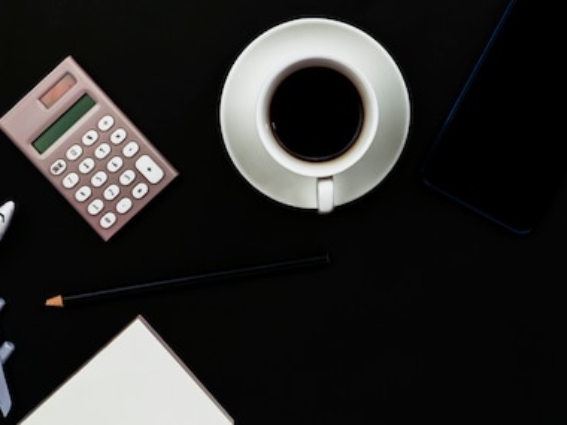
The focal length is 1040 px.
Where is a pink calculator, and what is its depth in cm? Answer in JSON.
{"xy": [87, 148], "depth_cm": 62.6}
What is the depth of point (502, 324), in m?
0.642
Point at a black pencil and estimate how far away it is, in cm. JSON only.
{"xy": [190, 281], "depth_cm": 63.1}
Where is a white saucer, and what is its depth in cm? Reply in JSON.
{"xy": [285, 55], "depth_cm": 61.8}
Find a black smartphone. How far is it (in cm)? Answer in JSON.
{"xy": [537, 88], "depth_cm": 63.9}
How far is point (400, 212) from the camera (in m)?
0.638
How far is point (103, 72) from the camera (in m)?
0.630
